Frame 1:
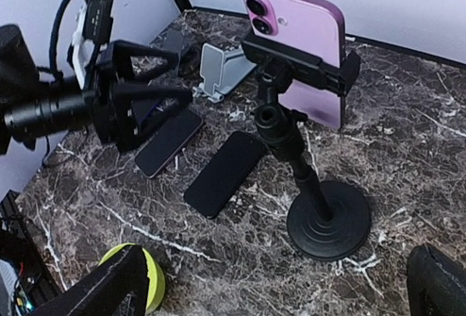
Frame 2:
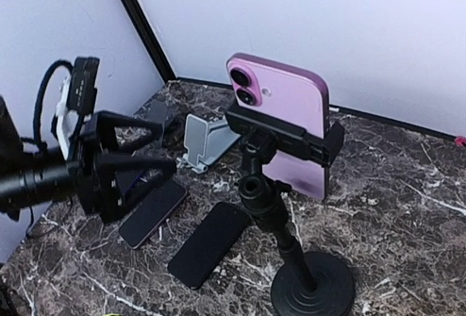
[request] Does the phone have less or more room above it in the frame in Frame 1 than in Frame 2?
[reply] less
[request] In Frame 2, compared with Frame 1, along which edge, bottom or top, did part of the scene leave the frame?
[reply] bottom
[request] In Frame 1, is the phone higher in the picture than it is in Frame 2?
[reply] yes
